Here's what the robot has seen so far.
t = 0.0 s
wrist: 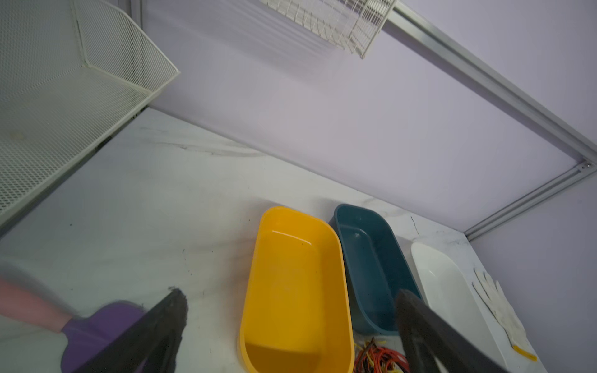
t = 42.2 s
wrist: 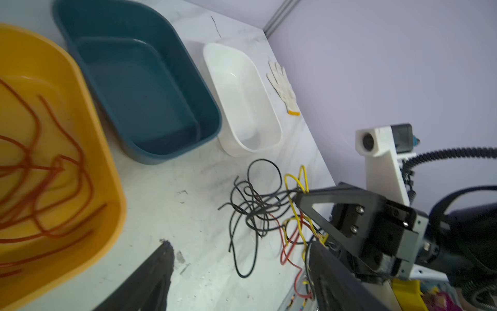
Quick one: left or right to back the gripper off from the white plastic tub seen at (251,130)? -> left
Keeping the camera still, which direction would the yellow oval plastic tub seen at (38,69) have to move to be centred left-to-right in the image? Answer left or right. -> right
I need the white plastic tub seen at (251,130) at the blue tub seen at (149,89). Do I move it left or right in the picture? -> left
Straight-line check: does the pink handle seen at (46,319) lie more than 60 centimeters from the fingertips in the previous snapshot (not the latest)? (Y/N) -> N
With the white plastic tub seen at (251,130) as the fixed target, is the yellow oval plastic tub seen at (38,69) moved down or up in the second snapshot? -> down
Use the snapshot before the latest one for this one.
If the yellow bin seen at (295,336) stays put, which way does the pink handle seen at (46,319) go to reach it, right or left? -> right
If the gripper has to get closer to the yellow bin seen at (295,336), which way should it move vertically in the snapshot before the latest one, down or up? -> down
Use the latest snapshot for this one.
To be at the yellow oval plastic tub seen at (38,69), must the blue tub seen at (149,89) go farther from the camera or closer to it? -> closer
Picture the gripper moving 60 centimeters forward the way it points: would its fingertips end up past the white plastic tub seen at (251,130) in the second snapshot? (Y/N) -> Y
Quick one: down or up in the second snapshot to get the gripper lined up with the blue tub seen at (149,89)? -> up
